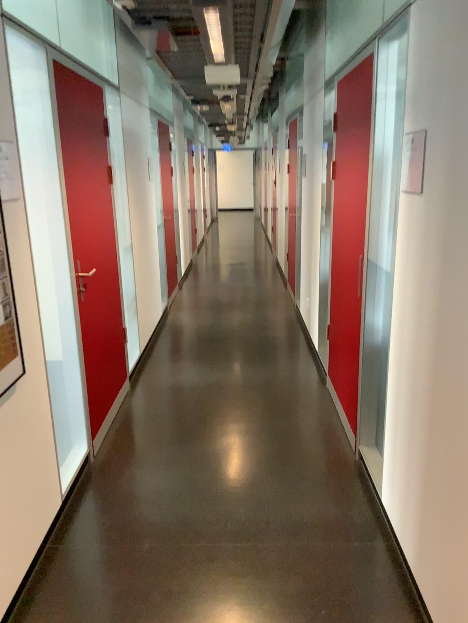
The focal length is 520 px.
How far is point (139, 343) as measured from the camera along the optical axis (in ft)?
14.5

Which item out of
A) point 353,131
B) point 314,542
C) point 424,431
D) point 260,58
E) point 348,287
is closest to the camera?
point 424,431

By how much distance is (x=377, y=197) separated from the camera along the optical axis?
262 centimetres

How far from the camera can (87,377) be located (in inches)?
115

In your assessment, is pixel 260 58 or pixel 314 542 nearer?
pixel 314 542

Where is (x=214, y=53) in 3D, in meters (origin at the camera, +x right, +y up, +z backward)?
(-0.10, 1.34, -2.75)

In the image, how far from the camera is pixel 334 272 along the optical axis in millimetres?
3213

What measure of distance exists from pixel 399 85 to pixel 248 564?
2121 mm

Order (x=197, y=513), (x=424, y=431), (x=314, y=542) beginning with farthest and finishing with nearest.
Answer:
1. (x=197, y=513)
2. (x=314, y=542)
3. (x=424, y=431)

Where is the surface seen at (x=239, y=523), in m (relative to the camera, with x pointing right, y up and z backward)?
(0.03, -1.02, -2.40)

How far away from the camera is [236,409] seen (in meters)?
3.53

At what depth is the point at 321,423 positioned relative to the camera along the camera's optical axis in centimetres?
330

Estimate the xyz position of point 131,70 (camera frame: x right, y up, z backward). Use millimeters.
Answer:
(-817, 1889, -4168)

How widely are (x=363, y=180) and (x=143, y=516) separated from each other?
2.02m

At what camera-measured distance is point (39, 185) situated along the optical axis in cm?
234

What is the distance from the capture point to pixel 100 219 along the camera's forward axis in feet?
10.5

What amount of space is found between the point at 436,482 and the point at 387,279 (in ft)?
3.41

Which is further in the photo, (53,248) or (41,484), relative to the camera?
(53,248)

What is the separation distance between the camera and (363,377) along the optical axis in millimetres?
2812

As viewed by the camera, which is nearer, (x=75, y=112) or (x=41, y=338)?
(x=41, y=338)

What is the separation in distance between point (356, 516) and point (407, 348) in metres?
0.95

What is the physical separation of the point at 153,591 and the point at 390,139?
7.20 feet

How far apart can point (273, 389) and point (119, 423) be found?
3.70 feet
